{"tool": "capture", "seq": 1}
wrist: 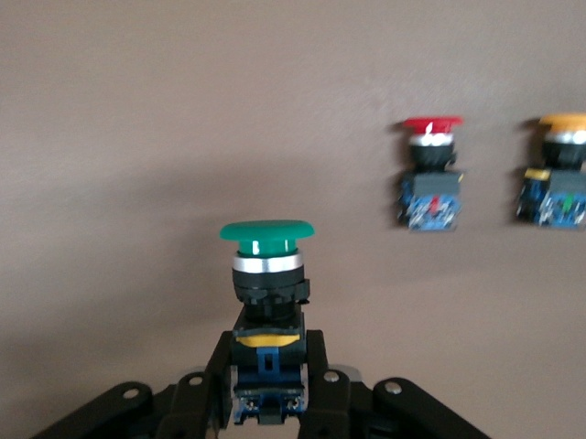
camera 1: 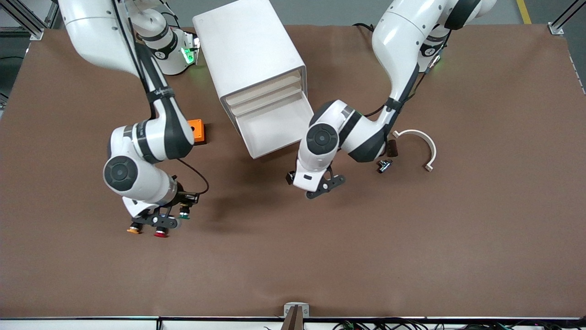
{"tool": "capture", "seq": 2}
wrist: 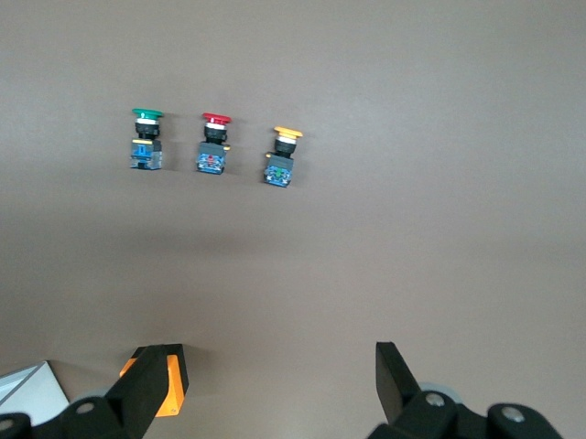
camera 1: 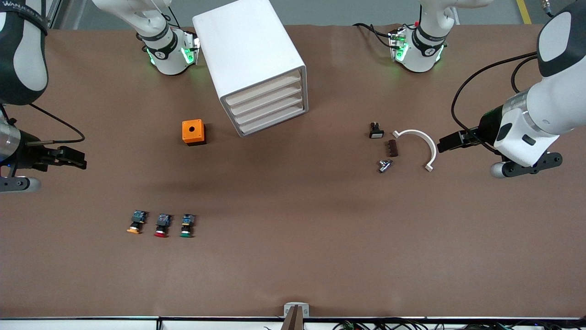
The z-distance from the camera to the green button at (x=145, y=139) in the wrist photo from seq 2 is 0.457 m.
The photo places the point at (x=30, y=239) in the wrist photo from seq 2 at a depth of 0.509 m.
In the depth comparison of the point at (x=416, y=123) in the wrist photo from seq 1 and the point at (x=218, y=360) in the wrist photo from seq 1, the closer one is the point at (x=218, y=360) in the wrist photo from seq 1.
